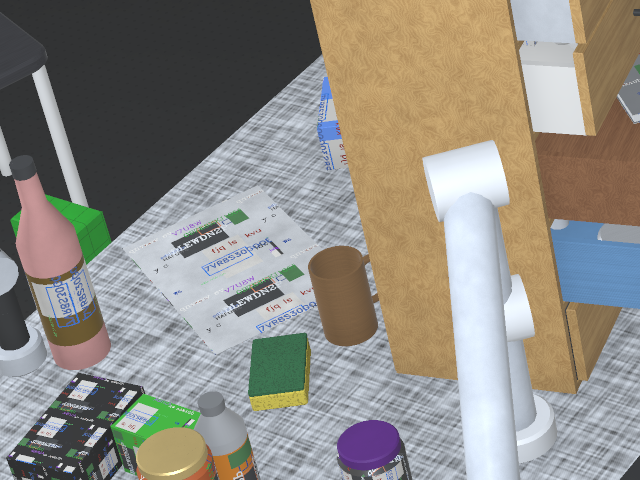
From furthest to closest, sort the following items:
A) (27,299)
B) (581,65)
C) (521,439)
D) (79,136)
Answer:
(79,136), (27,299), (521,439), (581,65)

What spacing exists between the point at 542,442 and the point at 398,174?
35.1 centimetres

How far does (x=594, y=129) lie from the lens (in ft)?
8.932

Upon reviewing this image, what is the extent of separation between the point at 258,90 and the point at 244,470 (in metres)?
2.449

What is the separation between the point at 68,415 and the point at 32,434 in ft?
0.163

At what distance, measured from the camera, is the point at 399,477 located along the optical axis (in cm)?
279.4

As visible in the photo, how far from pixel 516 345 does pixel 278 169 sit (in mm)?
740

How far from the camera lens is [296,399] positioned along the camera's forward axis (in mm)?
3039

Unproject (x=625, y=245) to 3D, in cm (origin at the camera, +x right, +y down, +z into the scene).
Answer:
(34.4, 0.6, 281.5)

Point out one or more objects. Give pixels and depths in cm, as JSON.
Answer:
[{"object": "sponge", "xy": [279, 372], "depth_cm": 305.9}, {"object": "box", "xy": [76, 433], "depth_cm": 298.7}]

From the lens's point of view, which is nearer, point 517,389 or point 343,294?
point 517,389

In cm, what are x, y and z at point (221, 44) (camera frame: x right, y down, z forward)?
(-21.5, -42.6, 544.8)

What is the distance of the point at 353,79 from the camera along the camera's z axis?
9.167 feet

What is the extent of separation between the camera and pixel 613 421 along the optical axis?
2.913 metres

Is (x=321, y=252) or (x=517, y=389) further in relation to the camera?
(x=321, y=252)

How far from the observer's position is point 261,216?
3.383 m

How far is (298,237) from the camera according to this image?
3.327 m

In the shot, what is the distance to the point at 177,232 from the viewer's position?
3.391m
